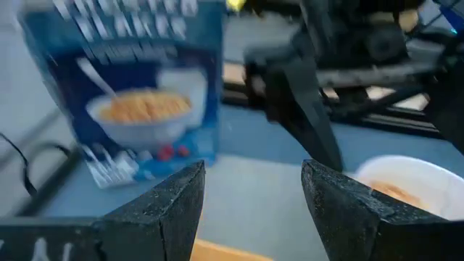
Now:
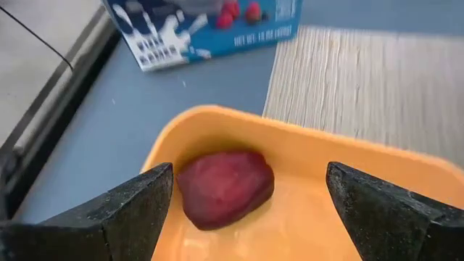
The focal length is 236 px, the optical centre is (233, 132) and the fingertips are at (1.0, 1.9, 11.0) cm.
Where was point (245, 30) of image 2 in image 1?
[178, 161]
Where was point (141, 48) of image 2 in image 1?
[101, 174]
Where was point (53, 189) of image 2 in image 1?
out of view
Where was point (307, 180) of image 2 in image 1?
out of view
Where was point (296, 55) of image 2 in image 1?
[215, 176]
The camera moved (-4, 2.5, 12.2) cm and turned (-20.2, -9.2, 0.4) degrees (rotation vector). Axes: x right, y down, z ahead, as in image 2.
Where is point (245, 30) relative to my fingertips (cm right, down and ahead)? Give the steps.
In image 1: (178, 161)
Lens distortion: small
Without the rotation = (178, 161) rotated by (20.2, 9.2, -0.4) degrees = (216, 77)
Parallax in y = 77 - 30 = 47 px
Pixels from centre = 77 - 132 = -55 px
Depth = (focal length * move down - pixels from centre * move ahead) / parallax = (236 * 2.5 - (-55) * 12.2) / 47 = (590 - (-671)) / 47 = 1261 / 47 = 26.8 cm
Right of the camera ≈ 1.3 cm
Down from the camera ≈ -11.8 cm
From the fingertips = (right, down, depth) - fingertips = (1.3, -11.8, 26.8) - (1.0, 1.9, 11.0) = (0.3, -13.7, 15.8) cm
Would closing now pinch that exact spot? no
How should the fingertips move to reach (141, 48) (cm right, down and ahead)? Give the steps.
In image 1: (101, 174)
Lens distortion: small
Without the rotation = (101, 174) rotated by (20.2, 9.2, -0.4) degrees = (147, 90)
Parallax in y = 90 - 48 = 42 px
Pixels from centre = 90 - 132 = -42 px
Depth = (focal length * move down - pixels from centre * move ahead) / parallax = (236 * 2.5 - (-42) * 12.2) / 42 = (590 - (-512.4)) / 42 = 1102.4 / 42 = 26.2 cm
Right of the camera = (x - centre x) * depth / focal length = (141 - 233) * 26.2 / 236 = -10.2 cm
Down from the camera = (y - centre y) * depth / focal length = (48 - 132) * 26.2 / 236 = -9.3 cm
From the fingertips = (right, down, depth) - fingertips = (-10.2, -9.3, 26.2) - (1.0, 1.9, 11.0) = (-11.2, -11.2, 15.2) cm
Would closing now pinch that exact spot? no
